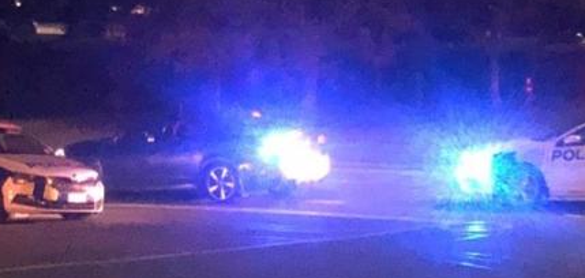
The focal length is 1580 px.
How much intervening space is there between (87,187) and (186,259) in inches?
197

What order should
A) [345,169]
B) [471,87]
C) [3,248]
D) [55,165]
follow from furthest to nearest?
[471,87] → [345,169] → [55,165] → [3,248]

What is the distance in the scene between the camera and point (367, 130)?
147ft

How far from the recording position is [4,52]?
61.1 m

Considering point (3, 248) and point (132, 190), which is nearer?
point (3, 248)

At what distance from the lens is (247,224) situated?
70.4 ft

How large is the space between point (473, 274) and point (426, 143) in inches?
994

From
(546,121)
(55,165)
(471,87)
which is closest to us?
(55,165)

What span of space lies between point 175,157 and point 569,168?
669 cm

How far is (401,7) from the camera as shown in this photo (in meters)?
43.2

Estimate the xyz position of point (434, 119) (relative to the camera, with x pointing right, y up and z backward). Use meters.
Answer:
(4.20, 0.59, -46.83)

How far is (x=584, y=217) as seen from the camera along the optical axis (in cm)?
2287

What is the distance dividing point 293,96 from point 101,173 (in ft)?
66.0

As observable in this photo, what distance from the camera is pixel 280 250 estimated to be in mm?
17990

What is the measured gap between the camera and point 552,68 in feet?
180

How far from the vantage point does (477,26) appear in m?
51.1

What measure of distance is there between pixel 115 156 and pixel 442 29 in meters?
25.7

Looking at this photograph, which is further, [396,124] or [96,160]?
[396,124]

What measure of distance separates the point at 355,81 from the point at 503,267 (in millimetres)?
34674

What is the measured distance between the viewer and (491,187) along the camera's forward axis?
80.4 feet

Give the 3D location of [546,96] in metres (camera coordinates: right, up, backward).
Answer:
(8.04, 1.37, -50.18)

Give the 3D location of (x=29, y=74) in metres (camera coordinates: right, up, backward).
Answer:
(-9.96, 2.45, -59.52)

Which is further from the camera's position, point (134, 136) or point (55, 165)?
point (134, 136)
